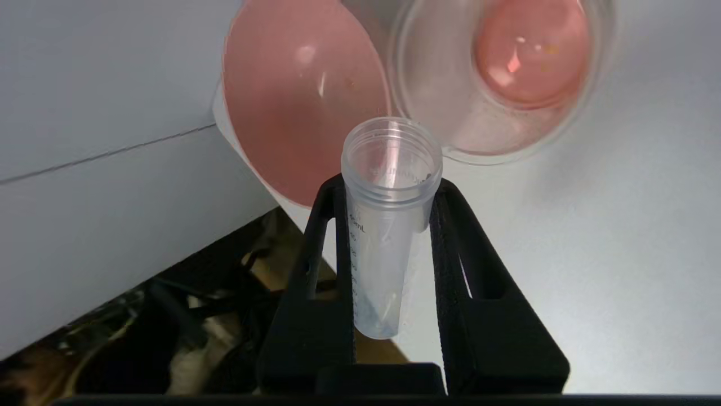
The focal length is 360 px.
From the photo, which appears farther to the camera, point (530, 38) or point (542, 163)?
point (542, 163)

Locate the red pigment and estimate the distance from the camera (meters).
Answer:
(532, 53), 0.218 meters

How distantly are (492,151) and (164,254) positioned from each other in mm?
578

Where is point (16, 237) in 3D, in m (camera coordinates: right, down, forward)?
(-0.331, 0.036, 0.350)

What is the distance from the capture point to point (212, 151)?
1.614 ft

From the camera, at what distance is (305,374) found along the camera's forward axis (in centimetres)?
6.5

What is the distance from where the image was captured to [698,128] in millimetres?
192

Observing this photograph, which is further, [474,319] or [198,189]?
[198,189]

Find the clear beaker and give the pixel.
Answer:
(495, 85)

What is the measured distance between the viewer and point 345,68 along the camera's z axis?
286mm

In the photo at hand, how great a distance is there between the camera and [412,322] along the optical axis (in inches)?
14.80

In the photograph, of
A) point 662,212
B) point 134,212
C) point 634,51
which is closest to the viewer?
point 634,51

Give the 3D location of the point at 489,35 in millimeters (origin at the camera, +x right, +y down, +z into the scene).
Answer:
(83, -104, 228)

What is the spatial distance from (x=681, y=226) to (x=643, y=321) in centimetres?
7.4

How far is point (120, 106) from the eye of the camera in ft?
1.05

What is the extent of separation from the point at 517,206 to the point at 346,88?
16.1 cm

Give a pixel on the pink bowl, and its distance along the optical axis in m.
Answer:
(293,107), 0.312 m

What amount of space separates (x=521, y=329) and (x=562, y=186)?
0.668ft

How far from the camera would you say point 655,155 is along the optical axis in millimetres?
206

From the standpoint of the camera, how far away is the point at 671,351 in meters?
0.24
